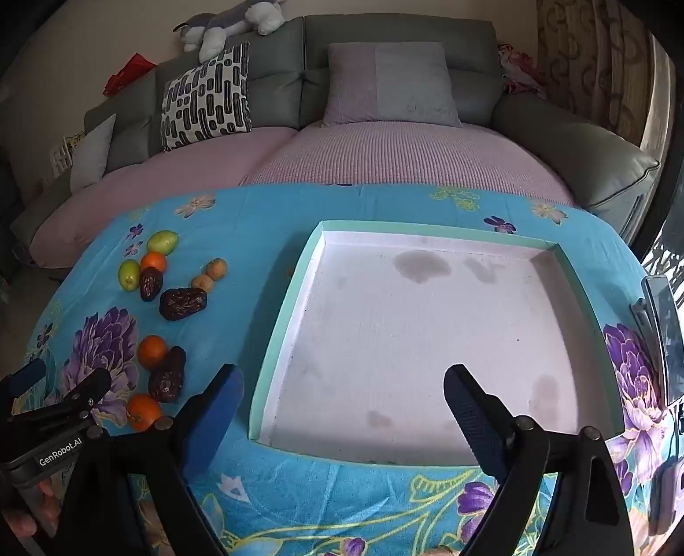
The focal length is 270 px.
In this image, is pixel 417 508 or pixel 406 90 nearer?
pixel 417 508

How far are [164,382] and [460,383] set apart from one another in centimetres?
21.6

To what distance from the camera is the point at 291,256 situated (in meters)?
0.309

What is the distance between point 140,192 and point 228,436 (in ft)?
2.374

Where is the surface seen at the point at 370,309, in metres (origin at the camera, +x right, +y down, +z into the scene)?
(0.026, 0.028, 0.242)

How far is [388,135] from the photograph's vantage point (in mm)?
583

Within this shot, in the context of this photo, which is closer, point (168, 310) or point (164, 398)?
point (164, 398)

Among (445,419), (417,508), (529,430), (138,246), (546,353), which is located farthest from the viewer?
(138,246)

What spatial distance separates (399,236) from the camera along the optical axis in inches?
11.47

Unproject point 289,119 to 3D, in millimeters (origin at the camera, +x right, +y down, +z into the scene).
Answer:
(-199, -607, 887)

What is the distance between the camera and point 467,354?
20.0cm

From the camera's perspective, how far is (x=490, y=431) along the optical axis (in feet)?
0.205

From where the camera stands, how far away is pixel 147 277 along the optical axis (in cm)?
27.2

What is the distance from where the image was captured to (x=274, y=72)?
824mm

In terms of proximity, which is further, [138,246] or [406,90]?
[406,90]

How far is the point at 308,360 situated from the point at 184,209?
38.6cm

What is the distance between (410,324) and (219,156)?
687mm

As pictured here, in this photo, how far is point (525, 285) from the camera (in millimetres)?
246

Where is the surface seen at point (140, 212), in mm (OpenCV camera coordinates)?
(-427, -146, 446)

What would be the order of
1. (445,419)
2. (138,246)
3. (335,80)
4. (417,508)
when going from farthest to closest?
(335,80), (138,246), (445,419), (417,508)

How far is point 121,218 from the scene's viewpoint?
45.0 cm

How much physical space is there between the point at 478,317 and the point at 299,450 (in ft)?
0.620

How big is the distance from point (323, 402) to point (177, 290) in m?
0.194
